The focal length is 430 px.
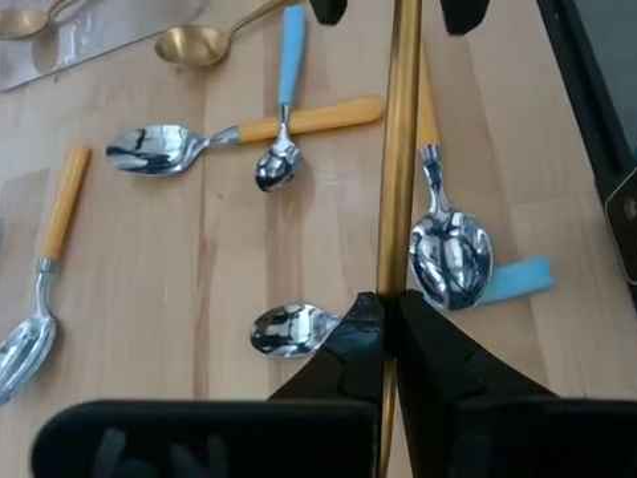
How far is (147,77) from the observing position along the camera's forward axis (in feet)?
1.169

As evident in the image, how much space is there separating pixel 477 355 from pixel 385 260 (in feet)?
0.124

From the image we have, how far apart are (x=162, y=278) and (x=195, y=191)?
0.202ft

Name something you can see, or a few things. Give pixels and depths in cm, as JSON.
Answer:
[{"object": "gold spoon", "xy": [400, 159], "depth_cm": 10.4}]

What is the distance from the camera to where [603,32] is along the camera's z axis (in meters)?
0.245

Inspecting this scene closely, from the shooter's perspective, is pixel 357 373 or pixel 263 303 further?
pixel 263 303

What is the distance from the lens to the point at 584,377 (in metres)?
0.184

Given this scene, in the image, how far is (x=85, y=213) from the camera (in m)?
0.323

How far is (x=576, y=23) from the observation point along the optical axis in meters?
0.244

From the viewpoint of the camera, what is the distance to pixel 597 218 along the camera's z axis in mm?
206

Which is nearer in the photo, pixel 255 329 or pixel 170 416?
pixel 170 416

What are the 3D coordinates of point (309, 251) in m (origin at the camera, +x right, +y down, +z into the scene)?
(-0.005, 0.007, 0.252)

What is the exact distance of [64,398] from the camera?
0.271 meters

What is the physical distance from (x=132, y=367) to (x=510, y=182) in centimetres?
24.4

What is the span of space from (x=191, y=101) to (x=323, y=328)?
0.676ft

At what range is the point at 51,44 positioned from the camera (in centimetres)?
41.2

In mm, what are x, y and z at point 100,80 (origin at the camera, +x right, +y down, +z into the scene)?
(-186, -135, 375)

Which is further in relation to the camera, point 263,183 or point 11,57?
point 11,57
